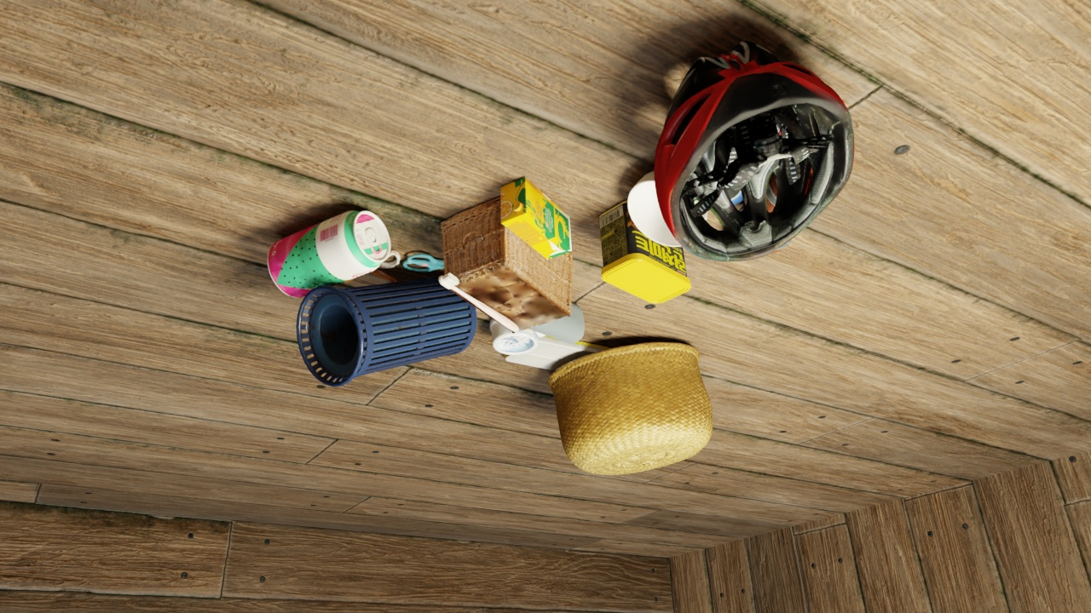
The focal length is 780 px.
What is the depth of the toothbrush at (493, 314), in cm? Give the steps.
Opposite edges: (439, 276), (520, 329)
Physical size across the line of sight ≈ 13.4 cm
Apparent size = √((520 - 439)² + (329 - 276)²) = 97 px
Depth = focal length · physical size / apparent size = 780 · 13.4 / 97 = 107.8 cm
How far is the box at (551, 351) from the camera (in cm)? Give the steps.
Opposite edges: (505, 359), (609, 348)
Physical size across the line of sight ≈ 20.5 cm
Apparent size = √((609 - 505)² + (359 - 348)²) = 105 px
Depth = focal length · physical size / apparent size = 780 · 20.5 / 105 = 152.3 cm
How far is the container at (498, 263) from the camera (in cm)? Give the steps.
Opposite edges: (446, 219), (569, 313)
Physical size across the line of sight ≈ 22.5 cm
Apparent size = √((569 - 446)² + (313 - 219)²) = 155 px
Depth = focal length · physical size / apparent size = 780 · 22.5 / 155 = 113.2 cm
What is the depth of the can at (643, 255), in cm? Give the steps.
Opposite edges: (600, 215), (688, 290)
Physical size across the line of sight ≈ 16.5 cm
Apparent size = √((688 - 600)² + (290 - 215)²) = 116 px
Depth = focal length · physical size / apparent size = 780 · 16.5 / 116 = 110.9 cm
